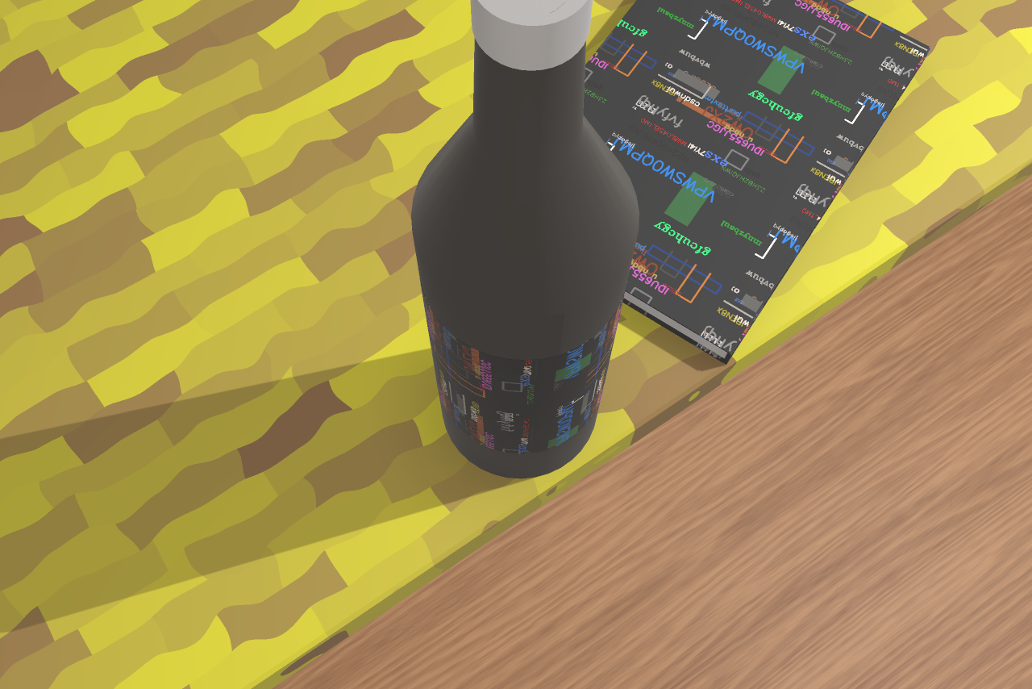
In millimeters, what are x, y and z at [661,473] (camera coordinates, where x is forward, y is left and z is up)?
(1445, -188, -166)

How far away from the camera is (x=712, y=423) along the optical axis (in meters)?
1.472

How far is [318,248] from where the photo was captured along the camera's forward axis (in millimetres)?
576

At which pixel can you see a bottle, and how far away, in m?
(524, 245), 0.338 m

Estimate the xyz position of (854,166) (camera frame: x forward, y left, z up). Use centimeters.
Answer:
(58.6, -17.7, 9.3)

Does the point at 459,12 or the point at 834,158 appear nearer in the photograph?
the point at 834,158

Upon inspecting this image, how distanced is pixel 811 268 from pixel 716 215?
5.6 cm

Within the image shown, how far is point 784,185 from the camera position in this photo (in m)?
0.576

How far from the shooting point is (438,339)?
41.8 centimetres

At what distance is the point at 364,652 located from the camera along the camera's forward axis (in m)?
1.356

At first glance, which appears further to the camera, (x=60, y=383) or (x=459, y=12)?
(x=459, y=12)

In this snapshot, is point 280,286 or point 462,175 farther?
point 280,286

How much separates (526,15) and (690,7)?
1.265 feet

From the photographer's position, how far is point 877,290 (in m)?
1.549

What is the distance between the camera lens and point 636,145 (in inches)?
23.02

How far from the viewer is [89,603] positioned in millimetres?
506

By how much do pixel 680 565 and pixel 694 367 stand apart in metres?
0.895

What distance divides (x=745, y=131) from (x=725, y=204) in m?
0.046
